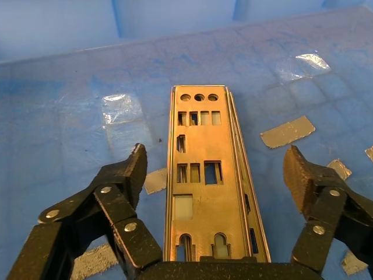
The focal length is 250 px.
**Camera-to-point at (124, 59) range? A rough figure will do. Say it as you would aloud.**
Twenty-four centimetres

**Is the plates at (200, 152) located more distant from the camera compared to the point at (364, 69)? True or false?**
False

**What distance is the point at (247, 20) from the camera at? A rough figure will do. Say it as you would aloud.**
Twenty-nine centimetres

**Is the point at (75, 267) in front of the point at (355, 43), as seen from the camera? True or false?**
True

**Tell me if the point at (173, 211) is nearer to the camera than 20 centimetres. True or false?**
True

